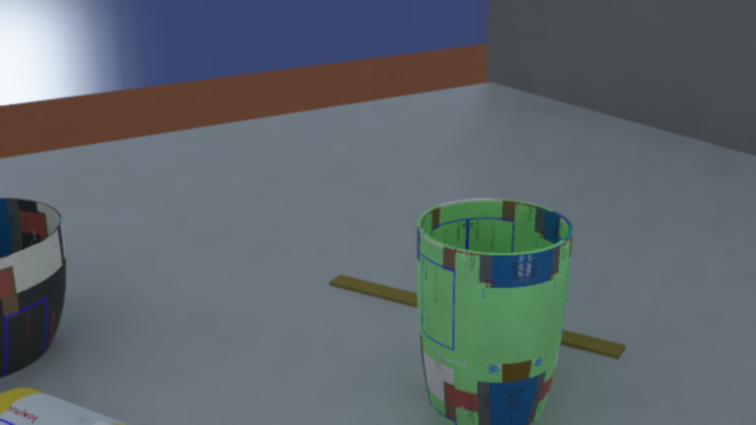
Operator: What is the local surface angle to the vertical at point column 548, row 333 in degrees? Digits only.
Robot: 4
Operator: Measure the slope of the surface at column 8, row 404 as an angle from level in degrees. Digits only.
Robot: 10
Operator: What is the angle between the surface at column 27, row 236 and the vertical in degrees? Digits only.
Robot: 4
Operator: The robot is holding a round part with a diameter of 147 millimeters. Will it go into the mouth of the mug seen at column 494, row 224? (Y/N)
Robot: N
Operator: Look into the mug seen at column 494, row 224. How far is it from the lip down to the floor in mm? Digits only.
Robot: 105
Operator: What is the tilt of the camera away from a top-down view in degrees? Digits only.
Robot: 69
